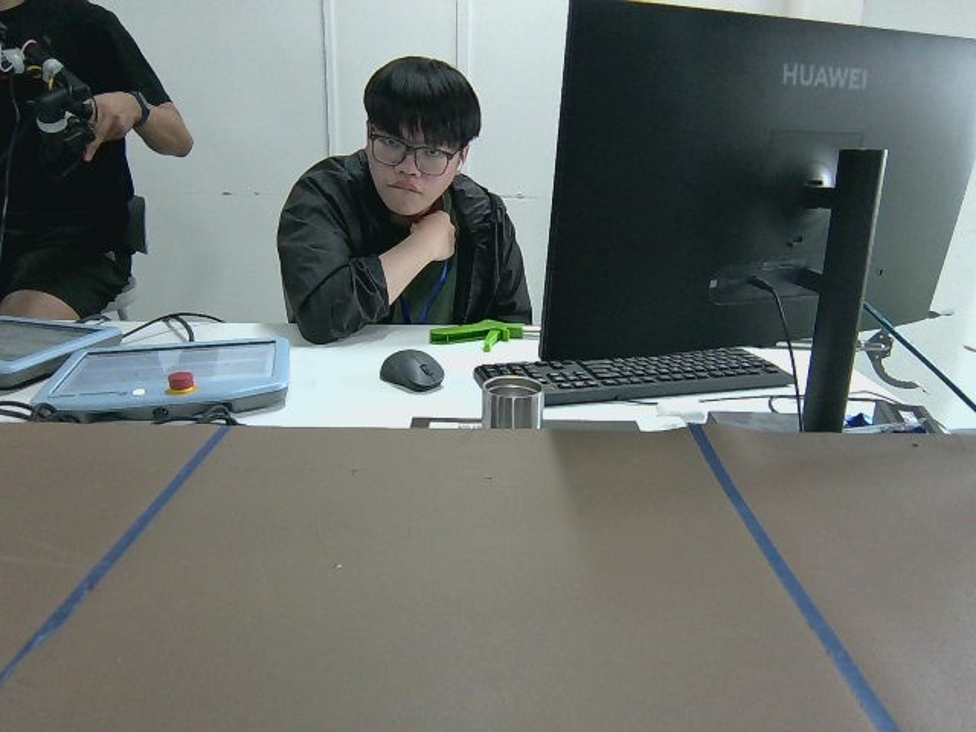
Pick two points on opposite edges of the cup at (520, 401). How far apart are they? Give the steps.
Actual size ≈ 5.4 cm
Edge pixels: (482, 401), (542, 401)
Apparent size = 542 − 482 = 60 px
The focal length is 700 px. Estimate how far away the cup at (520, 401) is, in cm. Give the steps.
Distance = focal length × actual size ÷ apparent size = 700 × 5.4 ÷ 60 = 63.0 cm
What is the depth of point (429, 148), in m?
1.16
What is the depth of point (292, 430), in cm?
59.4
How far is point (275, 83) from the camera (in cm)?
229.4
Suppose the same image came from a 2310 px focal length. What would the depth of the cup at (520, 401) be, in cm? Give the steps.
Distance = focal length × actual size ÷ apparent size = 2310 × 5.4 ÷ 60 = 207.9 cm
